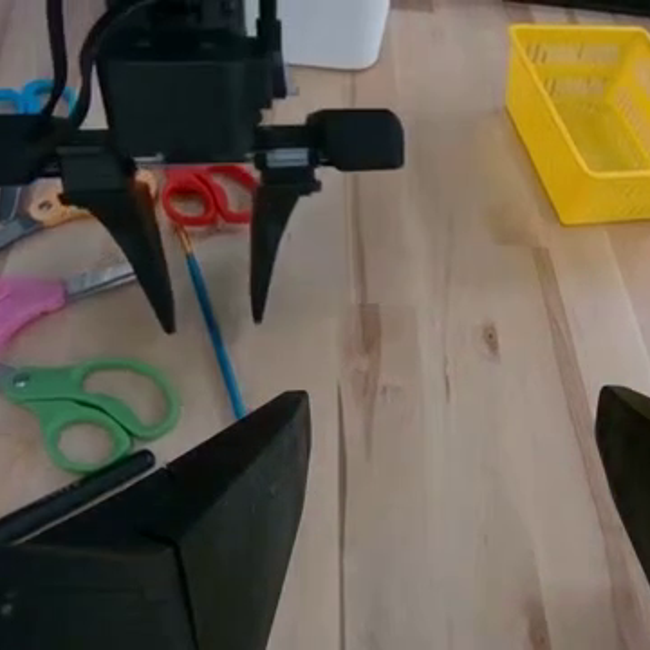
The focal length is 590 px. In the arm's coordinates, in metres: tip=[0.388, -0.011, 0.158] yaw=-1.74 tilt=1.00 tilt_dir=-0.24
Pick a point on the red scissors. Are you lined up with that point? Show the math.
Red scissors: at (192, 183)
Spot straight below the gripper: (398, 604)
Error right in the picture ≈ -0.128 m
Error up in the picture ≈ 0.224 m
Picture right, in the arm's axes = (cos(yaw), sin(yaw)) = (cos(-1.74), sin(-1.74)) = (-0.168, -0.986)
Picture up, in the arm's axes = (-sin(yaw), cos(yaw)) = (0.986, -0.168)
Move = error right · picture right + error up · picture up = -0.128 · (-0.168, -0.986) + 0.224 · (0.986, -0.168) = (0.242, 0.089) m
Goal = tip + move = (0.388, -0.011) + (0.242, 0.089) = (0.630, 0.078) m
Length of the move = √(0.242² + 0.089²) = 0.258 m
Lined up (within 0.02 m)? 0.258 ≥ 0.02, so no
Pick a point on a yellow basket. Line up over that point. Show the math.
Yellow basket: at (625, 141)
Spot straight below the gripper: (398, 604)
Error right in the picture ≈ 0.165 m
Error up in the picture ≈ 0.318 m
Picture right, in the arm's axes = (cos(yaw), sin(yaw)) = (cos(-1.74), sin(-1.74)) = (-0.168, -0.986)
Picture up, in the arm's axes = (-sin(yaw), cos(yaw)) = (0.986, -0.168)
Move = error right · picture right + error up · picture up = 0.165 · (-0.168, -0.986) + 0.318 · (0.986, -0.168) = (0.286, -0.216) m
Goal = tip + move = (0.388, -0.011) + (0.286, -0.216) = (0.674, -0.227) m
Length of the move = √(0.286² + (-0.216)²) = 0.358 m
Lined up already (within 0.02 m)? 0.358 ≥ 0.02, so no
